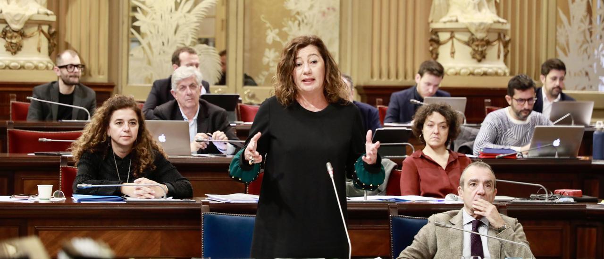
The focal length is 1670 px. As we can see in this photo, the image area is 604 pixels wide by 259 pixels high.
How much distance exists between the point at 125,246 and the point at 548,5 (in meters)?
12.4

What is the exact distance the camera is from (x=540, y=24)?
18531 millimetres

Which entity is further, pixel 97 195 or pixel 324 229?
pixel 97 195

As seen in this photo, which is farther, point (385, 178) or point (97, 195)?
point (385, 178)

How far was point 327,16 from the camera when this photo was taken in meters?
18.6

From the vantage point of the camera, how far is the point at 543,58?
60.4 ft

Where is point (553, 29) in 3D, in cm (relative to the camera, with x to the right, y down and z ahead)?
(281, -112, 1867)

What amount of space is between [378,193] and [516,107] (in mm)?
3499

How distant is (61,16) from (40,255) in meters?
15.6

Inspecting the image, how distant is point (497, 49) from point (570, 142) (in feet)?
22.8

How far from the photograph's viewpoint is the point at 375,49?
18016 millimetres

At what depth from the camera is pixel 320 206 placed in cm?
519

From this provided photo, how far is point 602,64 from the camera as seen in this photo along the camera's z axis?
64.1 feet

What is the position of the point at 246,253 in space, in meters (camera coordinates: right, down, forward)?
(-0.21, 0.46, 6.20)

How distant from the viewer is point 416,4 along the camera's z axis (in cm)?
1803

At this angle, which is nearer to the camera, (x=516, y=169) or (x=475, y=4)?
(x=516, y=169)

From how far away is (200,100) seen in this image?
11.1 m

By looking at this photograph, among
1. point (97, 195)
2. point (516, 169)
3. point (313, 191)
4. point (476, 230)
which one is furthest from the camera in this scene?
point (516, 169)

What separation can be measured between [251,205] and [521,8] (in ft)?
39.1

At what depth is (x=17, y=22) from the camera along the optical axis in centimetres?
1655

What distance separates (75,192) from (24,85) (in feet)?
31.4

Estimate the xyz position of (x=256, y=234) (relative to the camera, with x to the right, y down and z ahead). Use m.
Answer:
(-0.14, 0.33, 5.33)

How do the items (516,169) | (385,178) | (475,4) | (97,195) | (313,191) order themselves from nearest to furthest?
(313,191) < (97,195) < (385,178) < (516,169) < (475,4)
